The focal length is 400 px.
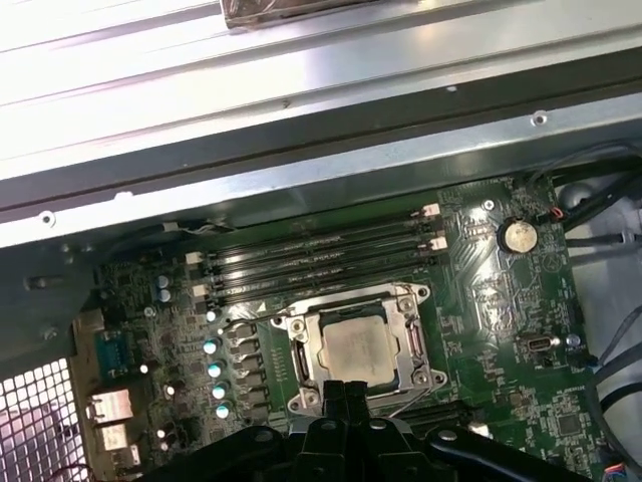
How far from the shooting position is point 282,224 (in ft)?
0.84

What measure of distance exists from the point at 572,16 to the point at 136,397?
0.39 m

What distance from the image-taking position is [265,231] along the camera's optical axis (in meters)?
0.26

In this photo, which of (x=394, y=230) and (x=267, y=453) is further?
(x=394, y=230)

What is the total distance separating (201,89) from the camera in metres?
0.29

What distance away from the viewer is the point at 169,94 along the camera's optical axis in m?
0.29

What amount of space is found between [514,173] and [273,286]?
0.17m

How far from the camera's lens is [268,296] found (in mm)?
256

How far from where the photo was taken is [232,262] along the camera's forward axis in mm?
256

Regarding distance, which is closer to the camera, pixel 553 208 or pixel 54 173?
pixel 54 173

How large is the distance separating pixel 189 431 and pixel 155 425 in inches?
0.87

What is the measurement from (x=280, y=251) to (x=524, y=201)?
159mm

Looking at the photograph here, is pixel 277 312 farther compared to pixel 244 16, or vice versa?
pixel 244 16

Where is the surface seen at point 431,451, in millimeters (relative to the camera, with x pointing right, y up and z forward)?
(30, -54, 104)

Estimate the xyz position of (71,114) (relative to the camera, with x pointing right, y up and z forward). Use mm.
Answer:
(-181, 96, 289)

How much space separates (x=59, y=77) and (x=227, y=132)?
263mm

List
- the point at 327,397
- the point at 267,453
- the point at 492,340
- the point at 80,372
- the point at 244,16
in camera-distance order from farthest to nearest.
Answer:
1. the point at 244,16
2. the point at 492,340
3. the point at 80,372
4. the point at 327,397
5. the point at 267,453

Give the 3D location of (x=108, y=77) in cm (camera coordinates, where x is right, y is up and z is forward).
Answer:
(-15.4, 12.3, 28.9)

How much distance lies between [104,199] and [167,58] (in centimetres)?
22.2

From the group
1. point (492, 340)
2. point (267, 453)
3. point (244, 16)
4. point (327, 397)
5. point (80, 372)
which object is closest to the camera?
point (267, 453)

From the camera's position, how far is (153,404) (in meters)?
0.26

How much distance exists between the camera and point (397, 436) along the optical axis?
110mm

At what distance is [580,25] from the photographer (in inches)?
10.87
